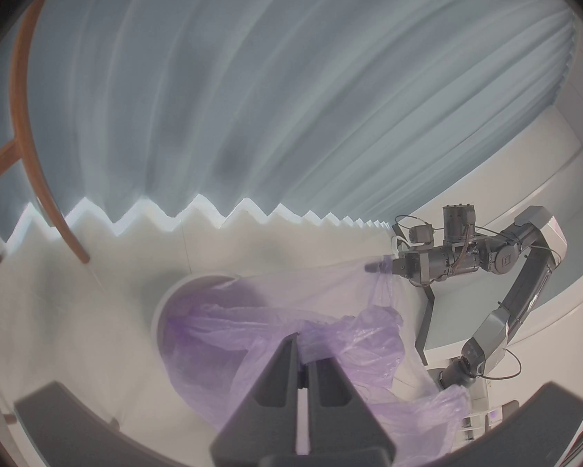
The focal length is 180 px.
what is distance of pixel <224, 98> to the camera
approximately 31.1cm
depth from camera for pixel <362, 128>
approximately 57.9cm
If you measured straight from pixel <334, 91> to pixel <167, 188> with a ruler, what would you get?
approximately 54.8cm
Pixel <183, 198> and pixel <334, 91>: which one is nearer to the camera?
pixel <334, 91>
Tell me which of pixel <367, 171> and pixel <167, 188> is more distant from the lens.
pixel <367, 171>
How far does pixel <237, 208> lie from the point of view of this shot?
approximately 77.0cm
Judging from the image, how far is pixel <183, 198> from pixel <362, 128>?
approximately 65.5cm
